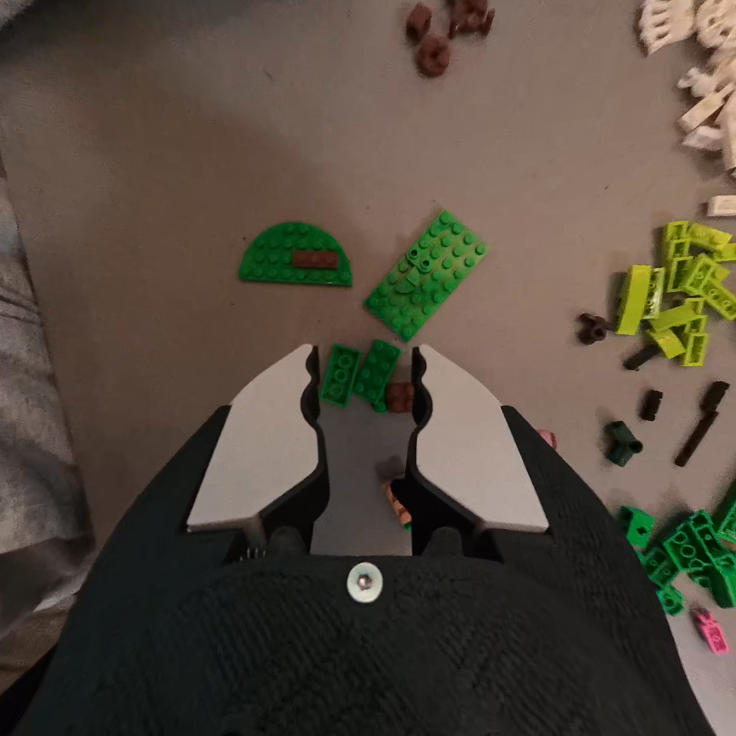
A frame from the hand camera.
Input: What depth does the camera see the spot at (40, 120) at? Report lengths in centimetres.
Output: 17.9 cm
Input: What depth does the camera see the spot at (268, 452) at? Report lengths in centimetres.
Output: 7.8 cm
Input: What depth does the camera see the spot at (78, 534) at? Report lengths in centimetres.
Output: 18.9 cm
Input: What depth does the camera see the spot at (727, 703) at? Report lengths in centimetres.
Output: 16.3 cm
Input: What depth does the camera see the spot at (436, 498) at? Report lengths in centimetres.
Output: 6.8 cm
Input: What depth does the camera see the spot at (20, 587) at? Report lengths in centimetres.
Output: 17.2 cm
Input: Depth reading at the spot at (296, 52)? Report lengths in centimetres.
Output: 16.4 cm
